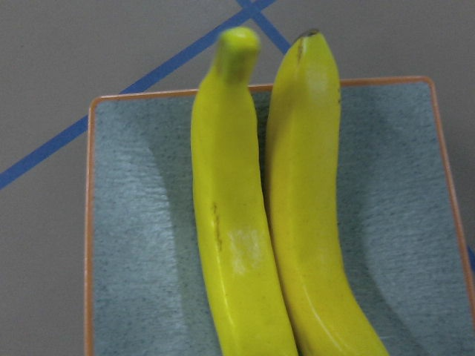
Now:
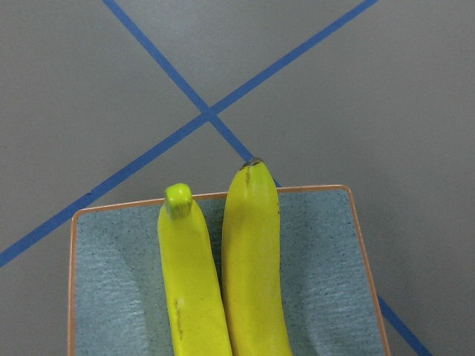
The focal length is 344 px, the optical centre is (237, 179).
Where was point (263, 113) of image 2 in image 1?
[317, 10]
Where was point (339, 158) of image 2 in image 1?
[409, 65]
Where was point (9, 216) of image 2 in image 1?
[26, 122]
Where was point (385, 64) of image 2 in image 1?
out of view
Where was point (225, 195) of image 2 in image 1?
[271, 86]
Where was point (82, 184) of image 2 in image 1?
[105, 88]
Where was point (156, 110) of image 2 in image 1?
[188, 6]
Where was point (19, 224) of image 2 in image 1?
[38, 131]
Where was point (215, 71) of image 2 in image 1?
out of view
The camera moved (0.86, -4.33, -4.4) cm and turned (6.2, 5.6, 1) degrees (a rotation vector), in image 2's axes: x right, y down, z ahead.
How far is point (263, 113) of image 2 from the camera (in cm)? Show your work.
In image 1: (317, 10)
Lens distortion: small
Without the rotation = (317, 10) rotated by (-6.2, -5.6, -1) degrees = (277, 55)
Parallax in y = 55 − 113 = -58 px
Pixels from centre = 55 − 179 = -124 px
Depth = (focal length × move down − pixels from centre × move ahead) / parallax = (344 × (-4.33) − (-124) × (-4.4)) / (-58) = (-1489.52 − 545.6) / (-58) = -2035.12 / (-58) = 35.1 cm
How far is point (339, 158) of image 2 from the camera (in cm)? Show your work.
In image 1: (409, 65)
Lens distortion: small
Without the rotation = (409, 65) rotated by (-6.2, -5.6, -1) degrees = (363, 106)
Parallax in y = 106 − 158 = -52 px
Pixels from centre = 106 − 179 = -73 px
Depth = (focal length × move down − pixels from centre × move ahead) / parallax = (344 × (-4.33) − (-73) × (-4.4)) / (-52) = (-1489.52 − 321.2) / (-52) = -1810.72 / (-52) = 34.8 cm
